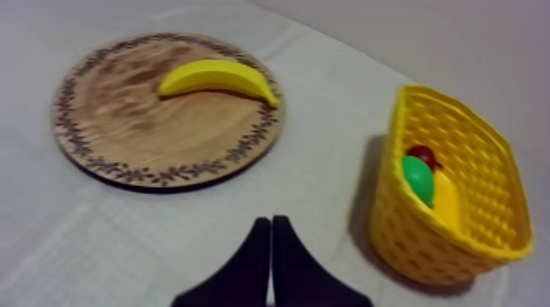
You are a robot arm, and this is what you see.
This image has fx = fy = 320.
I want to know how far the spot at pixel (x=205, y=268) is from the camera. I need it in mm. approximately 252 millimetres
How far does the spot at pixel (x=138, y=219) lie from the point of view of this shot? I need it in mm. approximately 263 millimetres
Which has the lower depth value, the spot at pixel (x=111, y=258) or the spot at pixel (x=428, y=131)? the spot at pixel (x=111, y=258)
What's the camera depth reading for the spot at pixel (x=487, y=135)? I need it in mm. approximately 355 millimetres
Guess how far the spot at pixel (x=119, y=154) is from the lens. I need it in mm. approximately 295 millimetres
What's the camera depth reading for the spot at pixel (x=281, y=196)? I need it in mm. approximately 324 millimetres
